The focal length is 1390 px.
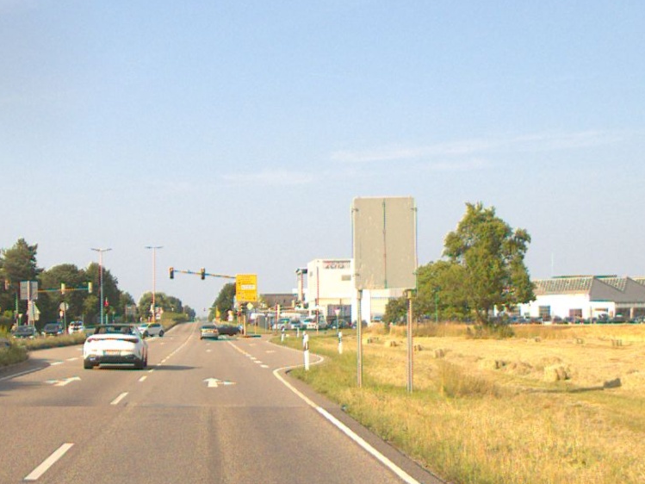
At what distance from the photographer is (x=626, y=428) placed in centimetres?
2195

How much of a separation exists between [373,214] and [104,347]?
42.2 ft

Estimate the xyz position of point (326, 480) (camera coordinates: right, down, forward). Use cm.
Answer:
(4, 220, 1340)

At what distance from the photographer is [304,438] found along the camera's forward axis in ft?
59.6

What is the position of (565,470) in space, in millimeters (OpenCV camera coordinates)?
(2448, 2205, 14131)

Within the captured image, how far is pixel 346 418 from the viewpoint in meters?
22.0

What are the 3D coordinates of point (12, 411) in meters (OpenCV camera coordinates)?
(-5.17, 2.68, 22.81)

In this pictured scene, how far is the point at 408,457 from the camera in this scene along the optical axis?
1572 cm

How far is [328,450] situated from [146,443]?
7.83ft

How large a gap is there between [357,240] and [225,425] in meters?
12.5

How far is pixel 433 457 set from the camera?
51.4 ft

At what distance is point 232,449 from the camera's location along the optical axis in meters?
16.4

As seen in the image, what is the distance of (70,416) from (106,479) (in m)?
8.78

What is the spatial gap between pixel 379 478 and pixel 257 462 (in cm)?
182

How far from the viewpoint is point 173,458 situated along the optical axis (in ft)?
49.9

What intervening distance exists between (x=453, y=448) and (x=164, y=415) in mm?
7731

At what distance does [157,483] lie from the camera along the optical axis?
13.0 meters

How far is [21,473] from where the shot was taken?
1357 centimetres
